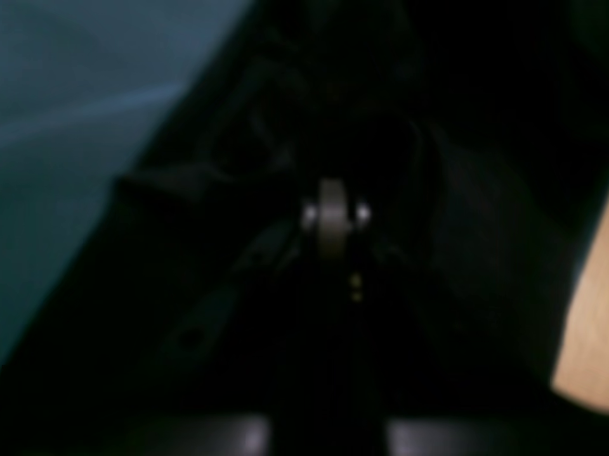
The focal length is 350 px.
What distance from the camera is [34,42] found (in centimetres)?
13.2

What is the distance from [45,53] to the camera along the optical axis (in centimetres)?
13.3

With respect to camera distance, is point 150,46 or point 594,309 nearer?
point 150,46

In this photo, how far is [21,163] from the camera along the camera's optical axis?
0.438 ft

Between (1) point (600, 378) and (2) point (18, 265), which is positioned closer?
(2) point (18, 265)

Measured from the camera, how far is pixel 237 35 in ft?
0.467

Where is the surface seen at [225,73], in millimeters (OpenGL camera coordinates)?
(-30, 60, -137)

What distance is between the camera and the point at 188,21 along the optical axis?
0.472 feet

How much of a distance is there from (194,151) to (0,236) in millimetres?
75

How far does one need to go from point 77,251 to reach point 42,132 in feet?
0.149

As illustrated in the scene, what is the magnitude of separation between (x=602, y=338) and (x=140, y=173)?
150.5 centimetres

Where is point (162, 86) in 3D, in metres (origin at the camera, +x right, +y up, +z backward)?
(-0.056, 0.056, -0.142)

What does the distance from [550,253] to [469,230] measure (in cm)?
4.5

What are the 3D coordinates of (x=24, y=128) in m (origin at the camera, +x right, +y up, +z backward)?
(-0.101, 0.036, -0.133)

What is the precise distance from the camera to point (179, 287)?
129 millimetres

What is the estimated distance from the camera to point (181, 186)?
0.430 ft

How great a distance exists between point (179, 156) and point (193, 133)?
0.010 m

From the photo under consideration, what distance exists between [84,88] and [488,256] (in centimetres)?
18.7

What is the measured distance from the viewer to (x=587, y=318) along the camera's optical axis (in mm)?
1088

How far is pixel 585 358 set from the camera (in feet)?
3.509

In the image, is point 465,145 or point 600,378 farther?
point 600,378
